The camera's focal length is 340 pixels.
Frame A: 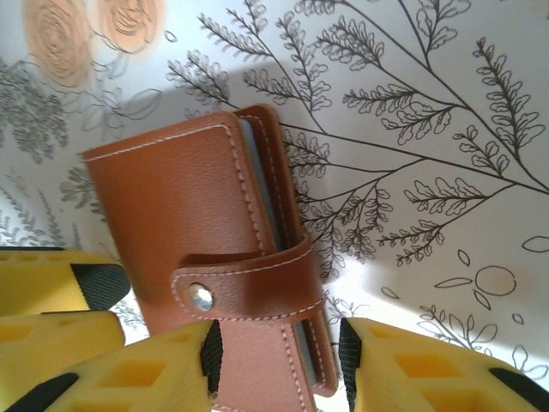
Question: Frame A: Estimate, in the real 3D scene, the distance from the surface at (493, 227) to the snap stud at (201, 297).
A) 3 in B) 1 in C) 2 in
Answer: A

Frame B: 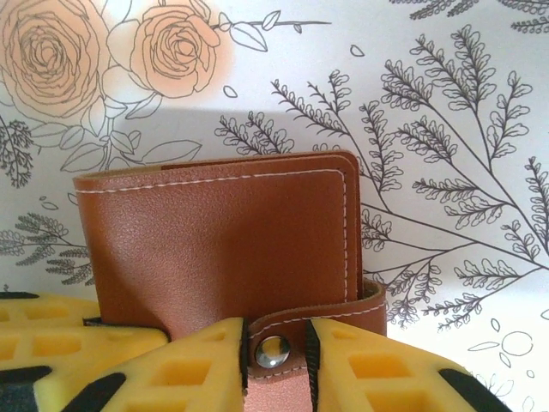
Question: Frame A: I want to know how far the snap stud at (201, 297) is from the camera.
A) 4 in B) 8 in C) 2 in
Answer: A

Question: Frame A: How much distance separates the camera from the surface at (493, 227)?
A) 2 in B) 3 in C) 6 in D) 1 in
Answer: B

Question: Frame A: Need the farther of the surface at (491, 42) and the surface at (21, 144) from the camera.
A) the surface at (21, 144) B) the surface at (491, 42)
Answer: A

